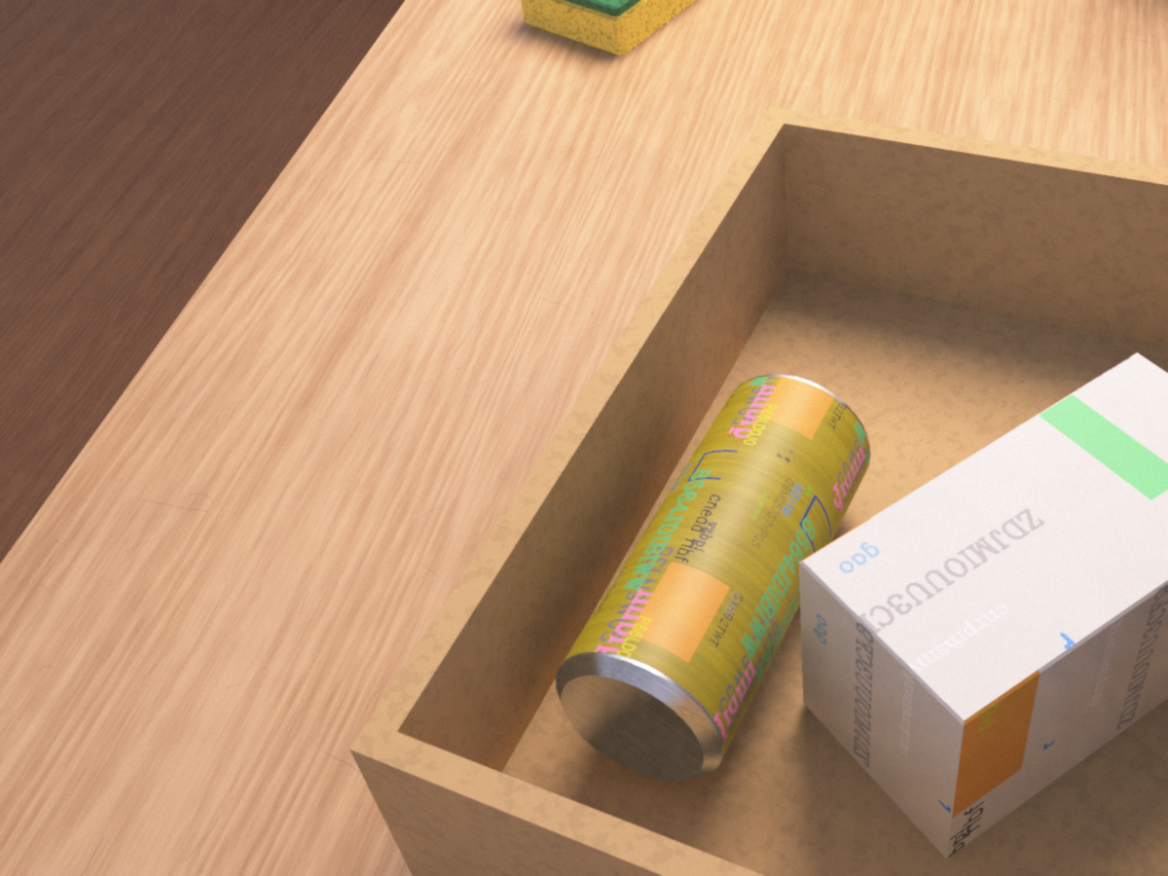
Prompt: Which of the spot at 1074,822 and the spot at 273,170 is at the front, depth-wise?
Response: That would be the spot at 1074,822.

Prompt: Which of the box at pixel 1001,610 and the spot at 983,198 is the camera farther from?
Response: My answer is the spot at 983,198.

Prompt: Where along the depth axis is the can at pixel 714,581, counting from the camera in millimeters?
Response: It's about 392 millimetres away.

Prompt: depth from camera for the spot at 151,787
I need it in millimeters.
Response: The spot at 151,787 sits about 441 millimetres away.

Prompt: What is the depth value of the spot at 1084,426 in millimeters?
Response: Approximately 393 millimetres.

Prompt: In this picture, how far from the camera is the spot at 210,460 in millimeters?
Response: Depth: 540 millimetres.

Prompt: How far off is the spot at 863,410 from whoever took this picture in millimeters?
Response: 508 millimetres from the camera.

